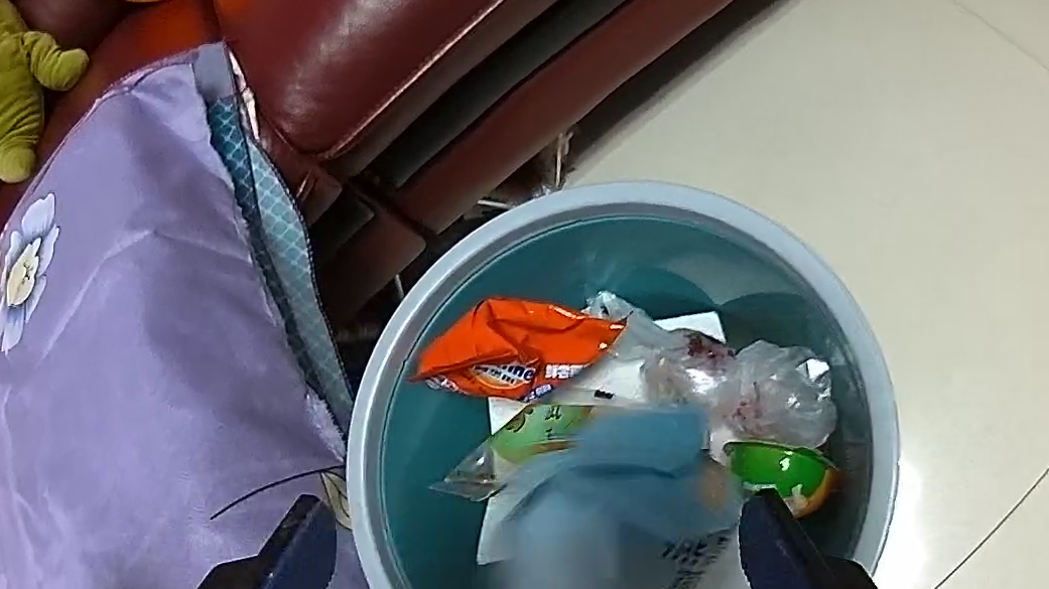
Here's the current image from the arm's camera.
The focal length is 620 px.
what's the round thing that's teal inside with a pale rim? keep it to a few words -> a trash bin
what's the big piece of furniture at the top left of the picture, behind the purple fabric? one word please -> sofa
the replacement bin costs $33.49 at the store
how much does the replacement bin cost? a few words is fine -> $33.49
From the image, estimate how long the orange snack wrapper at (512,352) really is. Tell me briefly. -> Roughly 7.9 centimeters at its longest.
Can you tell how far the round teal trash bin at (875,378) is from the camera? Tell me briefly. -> Approximately 20.1 centimeters.
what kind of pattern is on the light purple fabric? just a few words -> white flowers
